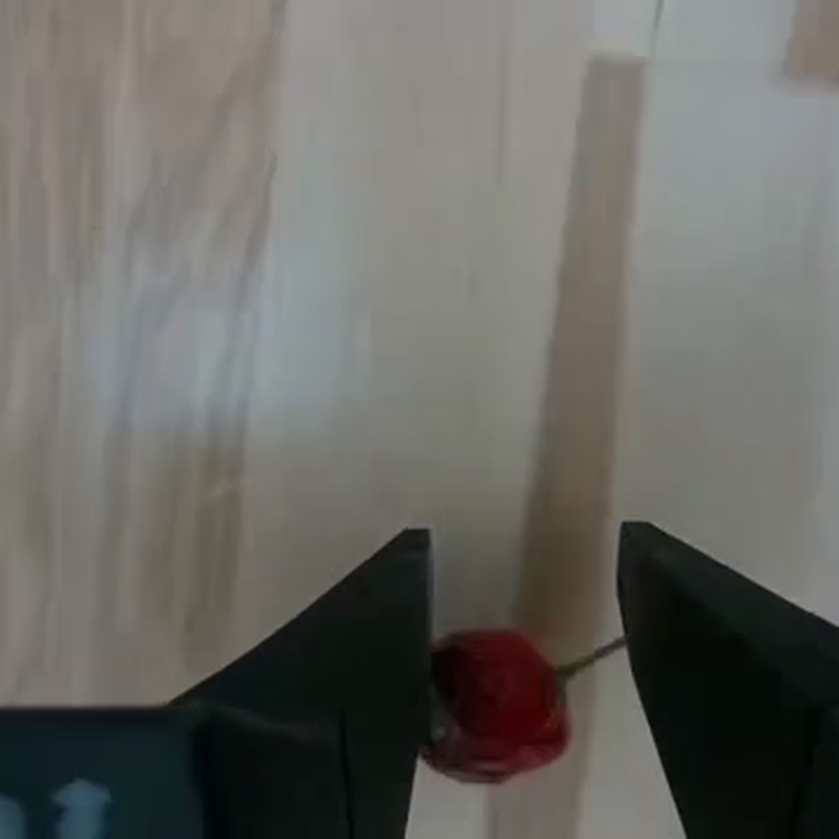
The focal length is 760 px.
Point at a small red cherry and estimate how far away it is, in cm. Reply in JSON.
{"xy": [499, 695], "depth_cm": 10.2}
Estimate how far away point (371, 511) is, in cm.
11.6
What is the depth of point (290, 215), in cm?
11.2
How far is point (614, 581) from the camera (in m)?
0.117
